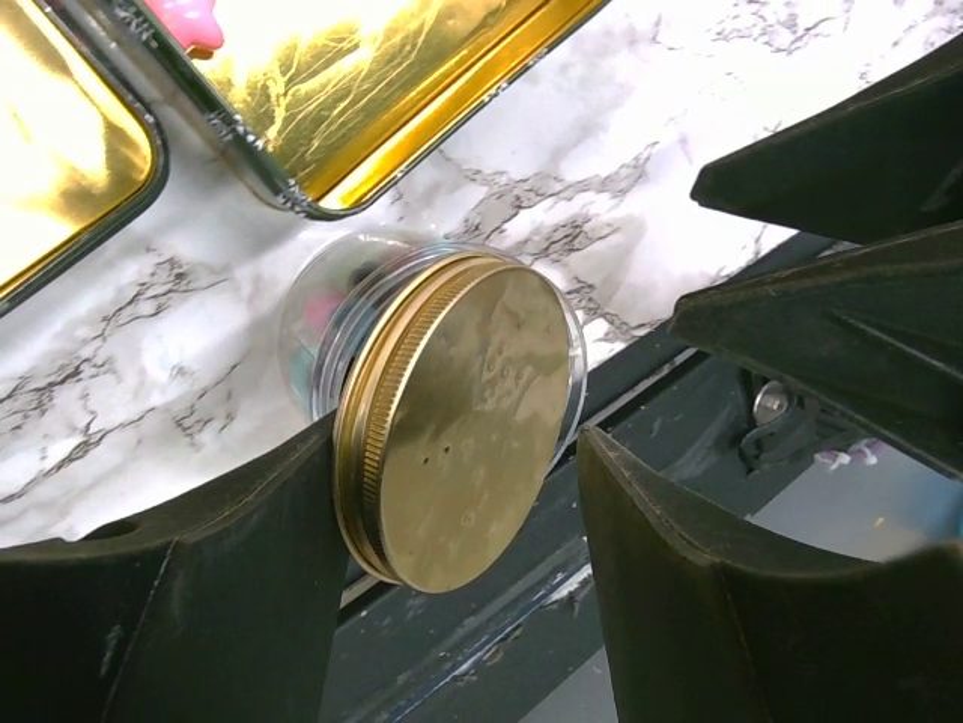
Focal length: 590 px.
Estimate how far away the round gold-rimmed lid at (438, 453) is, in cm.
13.3
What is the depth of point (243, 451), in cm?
20.0
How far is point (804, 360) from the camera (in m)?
0.144
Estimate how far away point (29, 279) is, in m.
0.136
